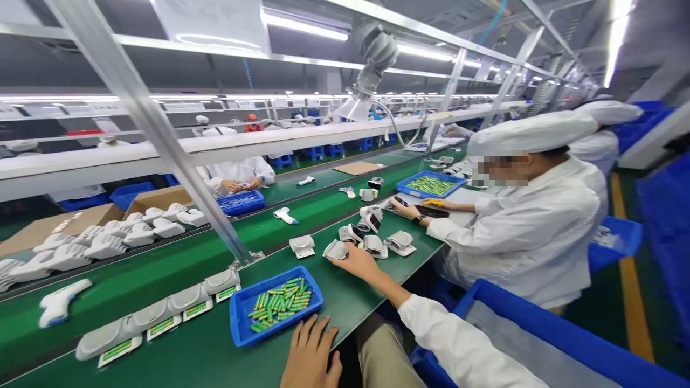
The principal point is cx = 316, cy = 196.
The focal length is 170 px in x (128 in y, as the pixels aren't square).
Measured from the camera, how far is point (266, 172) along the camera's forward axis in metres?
1.33

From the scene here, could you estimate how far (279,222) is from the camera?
817mm

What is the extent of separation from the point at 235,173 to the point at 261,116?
375.1cm

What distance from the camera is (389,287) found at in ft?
1.32

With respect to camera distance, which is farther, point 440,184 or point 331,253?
point 440,184

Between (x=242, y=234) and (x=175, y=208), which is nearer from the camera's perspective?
(x=242, y=234)

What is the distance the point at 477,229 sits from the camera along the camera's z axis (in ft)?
1.76

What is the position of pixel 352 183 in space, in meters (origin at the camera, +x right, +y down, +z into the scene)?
(0.252, -0.121, 1.172)

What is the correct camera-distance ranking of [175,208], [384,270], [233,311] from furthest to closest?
[175,208] > [384,270] > [233,311]

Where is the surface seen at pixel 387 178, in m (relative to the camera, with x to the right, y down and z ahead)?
(0.513, -0.175, 1.227)

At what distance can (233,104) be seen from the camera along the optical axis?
3.64m

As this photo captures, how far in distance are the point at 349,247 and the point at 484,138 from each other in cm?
57.6

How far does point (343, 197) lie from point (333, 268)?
54.3 centimetres

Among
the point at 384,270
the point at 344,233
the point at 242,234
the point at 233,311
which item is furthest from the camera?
the point at 242,234

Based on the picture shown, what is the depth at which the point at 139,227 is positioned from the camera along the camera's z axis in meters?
0.81

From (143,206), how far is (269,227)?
58.90 inches

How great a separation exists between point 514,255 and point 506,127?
0.56 metres

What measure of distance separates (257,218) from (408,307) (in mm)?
735

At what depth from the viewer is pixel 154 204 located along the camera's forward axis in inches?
61.05

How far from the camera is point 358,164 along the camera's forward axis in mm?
1657

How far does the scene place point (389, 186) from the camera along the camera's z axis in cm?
111.0

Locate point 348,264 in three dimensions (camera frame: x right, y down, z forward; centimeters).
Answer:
(9.0, 24.9, 47.1)

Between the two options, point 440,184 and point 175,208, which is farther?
point 440,184
